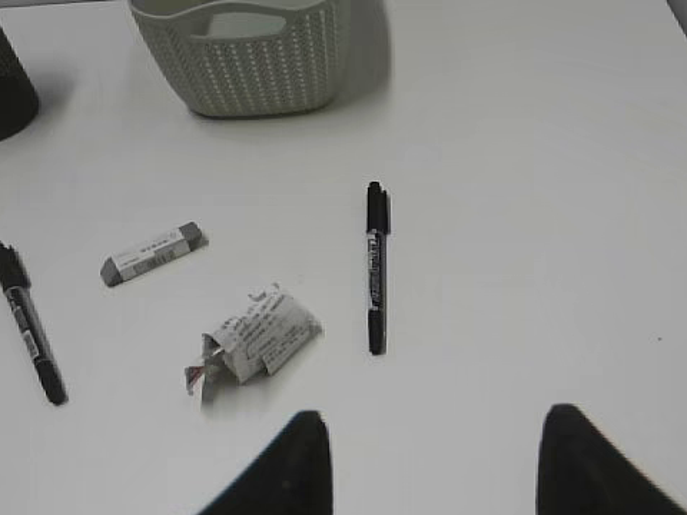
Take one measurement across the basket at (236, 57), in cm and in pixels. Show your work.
Actual size: about 13.1 cm
Edges: (155, 58), (345, 58)
Size in the image = 345 - 155 = 190 px
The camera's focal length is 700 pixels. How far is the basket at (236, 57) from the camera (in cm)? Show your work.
Distance from the camera = focal length * actual size / size in the image = 700 * 13.1 / 190 = 48.3 cm
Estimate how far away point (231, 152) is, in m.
0.514
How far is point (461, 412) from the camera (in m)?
0.380
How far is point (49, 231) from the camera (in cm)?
46.6
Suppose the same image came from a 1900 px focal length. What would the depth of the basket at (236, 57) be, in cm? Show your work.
Distance from the camera = focal length * actual size / size in the image = 1900 * 13.1 / 190 = 131.0 cm
